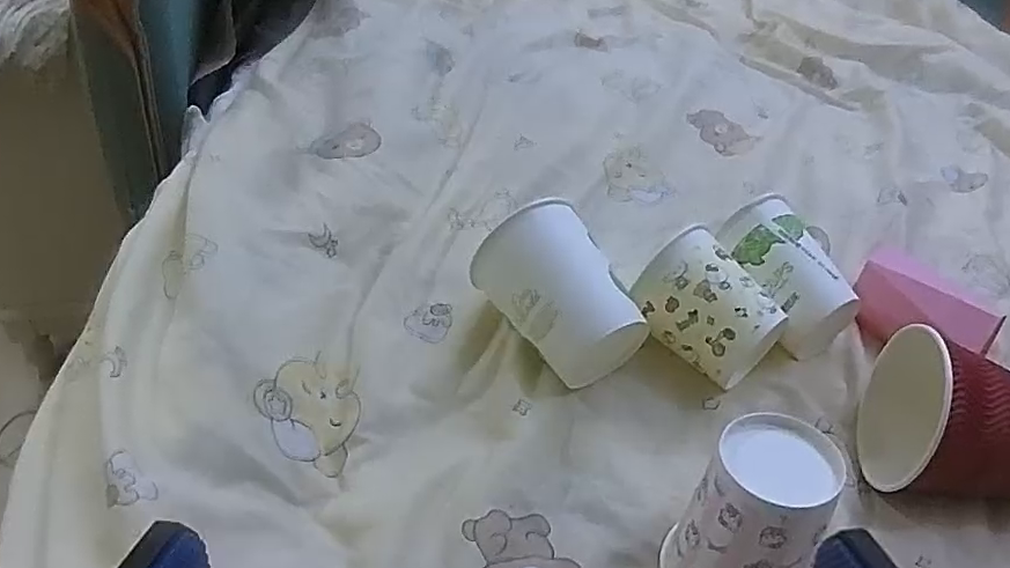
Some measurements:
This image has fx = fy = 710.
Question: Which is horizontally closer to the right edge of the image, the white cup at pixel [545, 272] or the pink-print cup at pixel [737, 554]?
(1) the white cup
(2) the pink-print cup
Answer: (2) the pink-print cup

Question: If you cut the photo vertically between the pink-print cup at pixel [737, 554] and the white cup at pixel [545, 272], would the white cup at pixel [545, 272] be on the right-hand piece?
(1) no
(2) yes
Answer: (1) no

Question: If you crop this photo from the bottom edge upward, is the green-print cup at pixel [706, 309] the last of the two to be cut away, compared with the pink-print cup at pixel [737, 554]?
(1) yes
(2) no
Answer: (1) yes

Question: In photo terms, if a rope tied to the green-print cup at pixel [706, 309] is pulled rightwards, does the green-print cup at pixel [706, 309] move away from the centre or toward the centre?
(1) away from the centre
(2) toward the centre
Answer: (1) away from the centre

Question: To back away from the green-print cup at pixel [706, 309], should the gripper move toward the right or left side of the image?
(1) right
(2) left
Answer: (2) left

